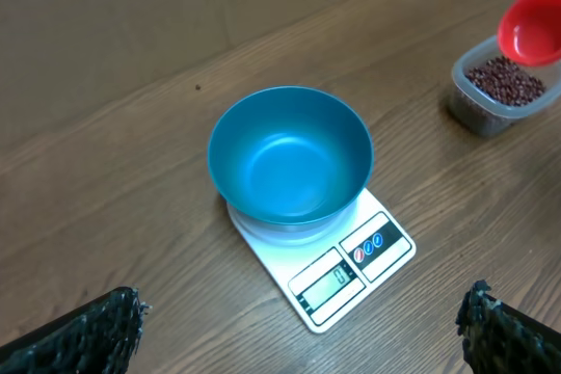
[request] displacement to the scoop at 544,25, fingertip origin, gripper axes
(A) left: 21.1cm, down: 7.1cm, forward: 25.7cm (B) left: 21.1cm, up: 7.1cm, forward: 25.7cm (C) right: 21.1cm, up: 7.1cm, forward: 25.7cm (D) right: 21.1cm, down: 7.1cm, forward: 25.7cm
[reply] (C) right: 21.1cm, up: 7.1cm, forward: 25.7cm
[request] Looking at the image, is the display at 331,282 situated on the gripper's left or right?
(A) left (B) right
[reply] (B) right
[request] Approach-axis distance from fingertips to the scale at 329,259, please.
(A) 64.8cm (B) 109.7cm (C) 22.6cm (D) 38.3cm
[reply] (C) 22.6cm
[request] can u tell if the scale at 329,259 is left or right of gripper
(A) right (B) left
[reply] (A) right
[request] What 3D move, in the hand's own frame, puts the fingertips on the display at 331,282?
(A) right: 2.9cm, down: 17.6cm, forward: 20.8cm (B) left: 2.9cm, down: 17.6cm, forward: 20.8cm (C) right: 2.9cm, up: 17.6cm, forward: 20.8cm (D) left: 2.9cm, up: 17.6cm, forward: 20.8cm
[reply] (A) right: 2.9cm, down: 17.6cm, forward: 20.8cm
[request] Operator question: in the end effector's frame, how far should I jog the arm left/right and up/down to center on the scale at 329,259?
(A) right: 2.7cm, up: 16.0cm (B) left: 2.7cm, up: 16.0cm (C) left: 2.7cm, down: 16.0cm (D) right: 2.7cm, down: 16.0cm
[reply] (D) right: 2.7cm, down: 16.0cm
